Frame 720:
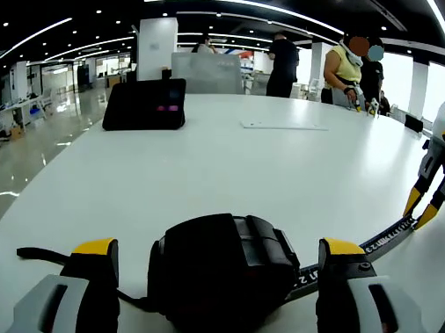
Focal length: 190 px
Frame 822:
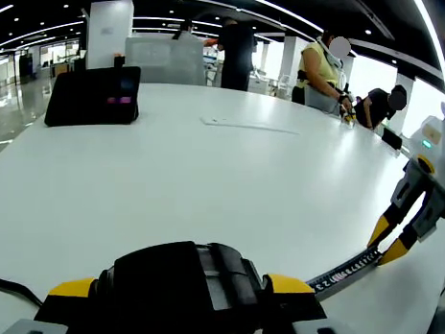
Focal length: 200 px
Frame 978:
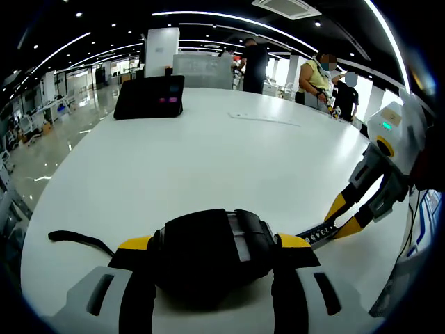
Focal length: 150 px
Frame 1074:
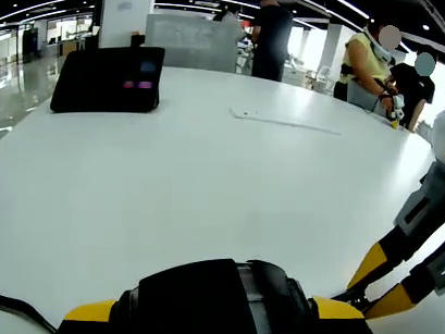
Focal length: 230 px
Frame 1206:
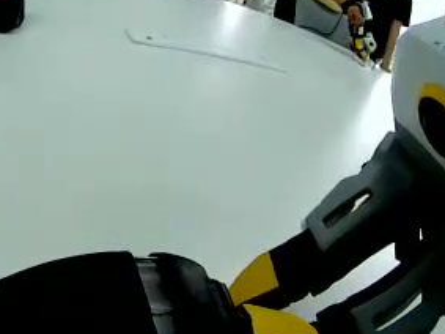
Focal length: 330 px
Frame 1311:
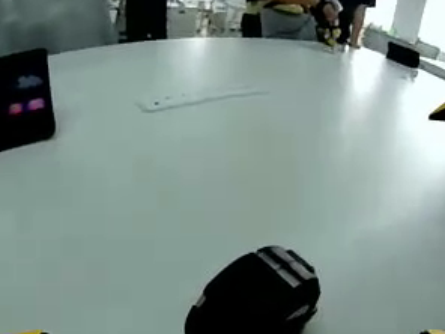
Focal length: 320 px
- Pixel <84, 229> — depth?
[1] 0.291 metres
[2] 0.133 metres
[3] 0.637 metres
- [1]
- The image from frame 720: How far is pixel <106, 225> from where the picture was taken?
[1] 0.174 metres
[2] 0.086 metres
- [1]
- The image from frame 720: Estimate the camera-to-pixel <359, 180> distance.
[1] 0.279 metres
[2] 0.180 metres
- [1]
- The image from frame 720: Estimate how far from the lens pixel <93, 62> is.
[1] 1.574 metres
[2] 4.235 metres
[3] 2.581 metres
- [2]
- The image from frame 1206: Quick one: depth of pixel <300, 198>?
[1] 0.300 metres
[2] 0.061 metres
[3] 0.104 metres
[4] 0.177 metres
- [1]
